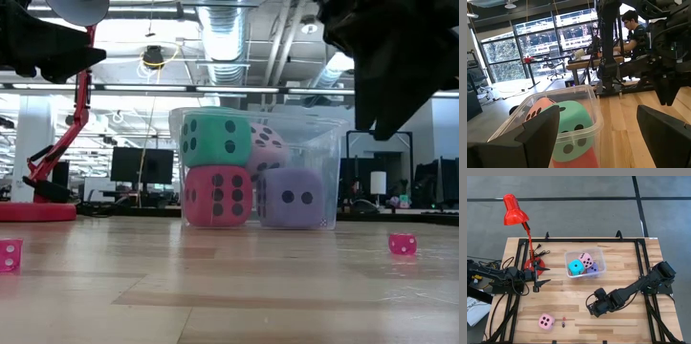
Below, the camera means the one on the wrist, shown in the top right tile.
In the direction the gripper is pointing, how far off is the bin @ (595, 135)?
around 102 mm
Gripper pointing at the bin @ (595, 135) with under 40 mm of offset from its axis? Reply YES or NO.
NO
